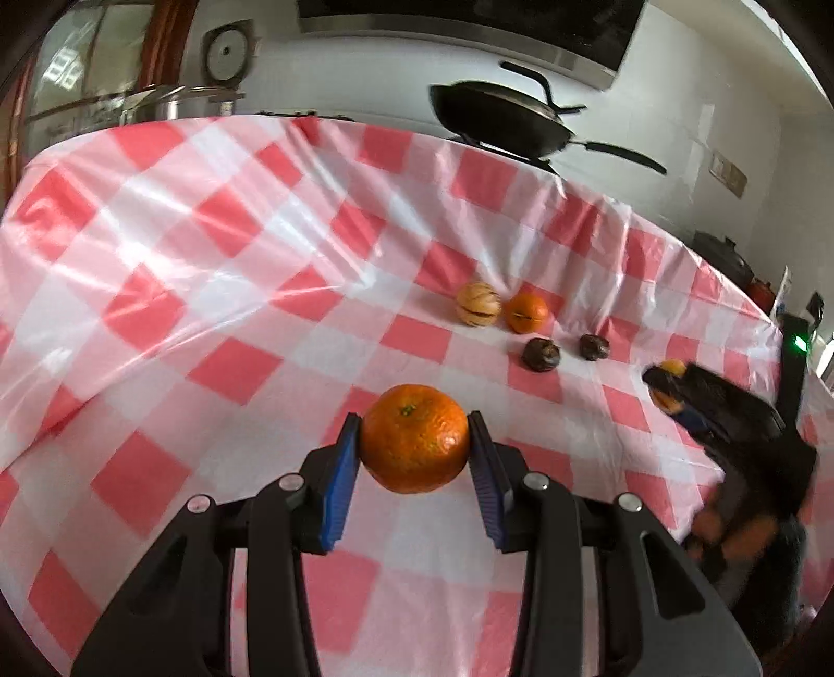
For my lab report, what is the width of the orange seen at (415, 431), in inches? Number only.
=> 1.5
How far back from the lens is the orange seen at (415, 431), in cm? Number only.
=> 10.0
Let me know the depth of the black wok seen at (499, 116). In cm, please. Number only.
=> 43.5
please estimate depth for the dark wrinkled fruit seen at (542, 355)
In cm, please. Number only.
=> 28.5
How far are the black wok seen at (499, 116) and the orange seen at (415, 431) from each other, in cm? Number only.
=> 55.3
